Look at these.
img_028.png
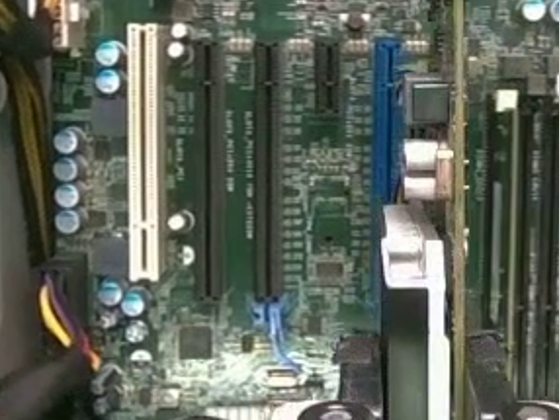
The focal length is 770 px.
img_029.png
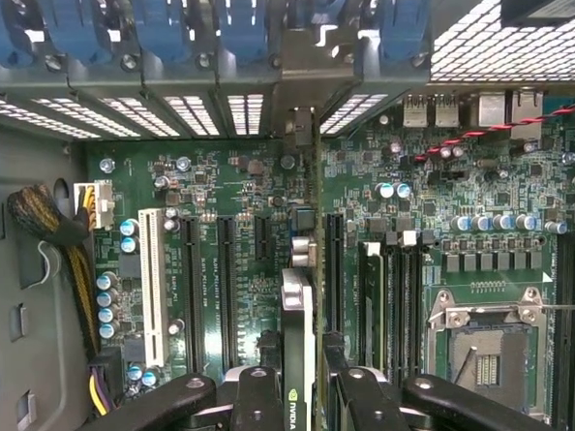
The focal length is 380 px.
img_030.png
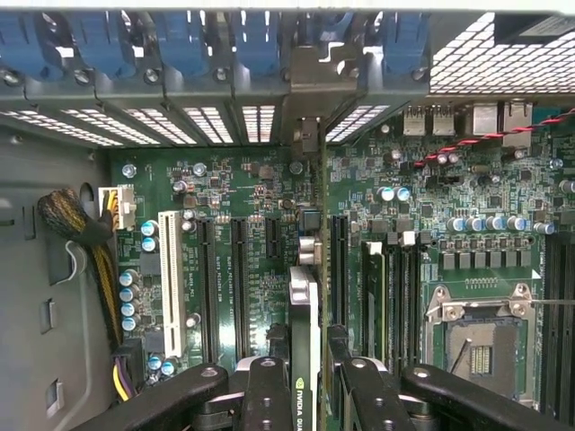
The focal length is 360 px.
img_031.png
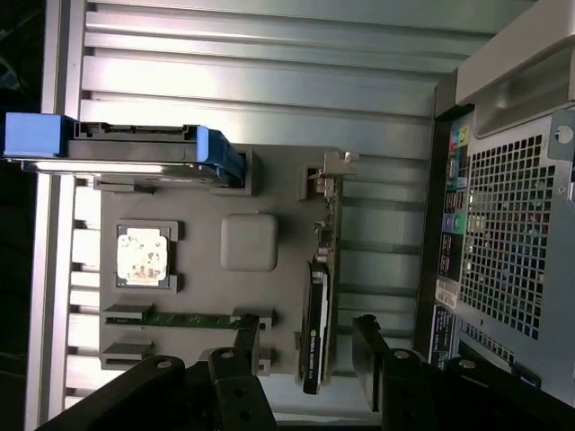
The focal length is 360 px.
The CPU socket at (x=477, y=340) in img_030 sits 23.3cm from the camera.
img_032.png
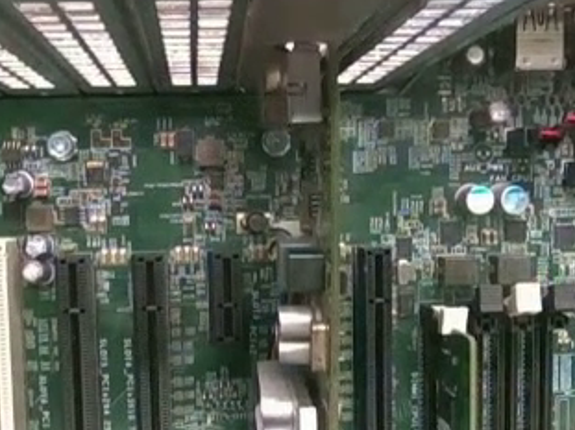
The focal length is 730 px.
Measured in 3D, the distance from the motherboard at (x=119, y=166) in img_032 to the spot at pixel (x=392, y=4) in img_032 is 11.0cm.
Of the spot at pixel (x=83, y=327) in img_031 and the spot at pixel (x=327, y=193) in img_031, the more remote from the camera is the spot at pixel (x=83, y=327) in img_031.
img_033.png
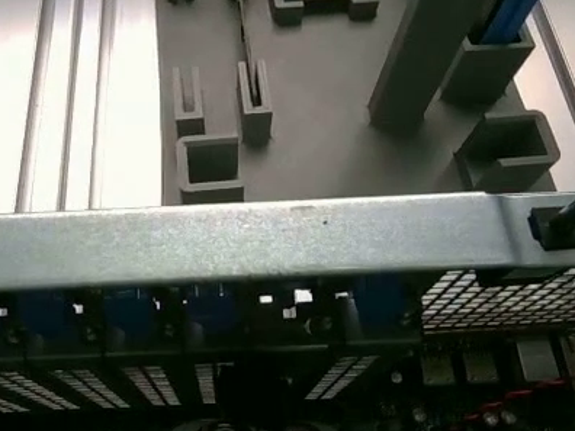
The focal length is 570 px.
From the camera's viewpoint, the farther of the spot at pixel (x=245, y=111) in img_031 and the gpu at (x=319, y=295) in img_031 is the spot at pixel (x=245, y=111) in img_031.
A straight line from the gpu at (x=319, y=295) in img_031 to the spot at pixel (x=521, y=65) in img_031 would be 18.2cm long.
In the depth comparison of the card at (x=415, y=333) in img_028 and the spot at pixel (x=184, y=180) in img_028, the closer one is the card at (x=415, y=333) in img_028.
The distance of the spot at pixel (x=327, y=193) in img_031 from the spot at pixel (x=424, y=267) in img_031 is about 13.0cm.
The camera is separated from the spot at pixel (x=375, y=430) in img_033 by 24.8cm.
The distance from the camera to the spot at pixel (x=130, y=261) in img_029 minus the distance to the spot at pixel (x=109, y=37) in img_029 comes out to 10.9cm.
